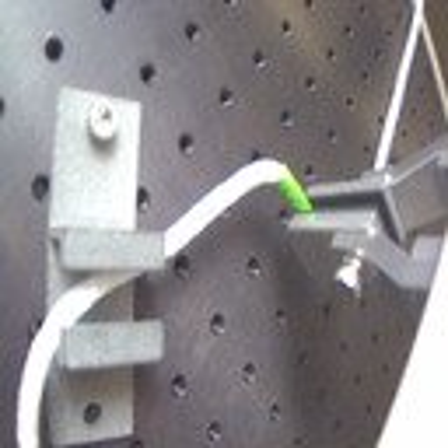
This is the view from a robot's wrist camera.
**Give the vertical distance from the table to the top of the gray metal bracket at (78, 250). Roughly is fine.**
28 millimeters.

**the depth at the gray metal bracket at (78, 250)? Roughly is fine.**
88 millimeters.

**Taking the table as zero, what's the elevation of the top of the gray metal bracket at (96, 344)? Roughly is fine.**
29 millimeters.

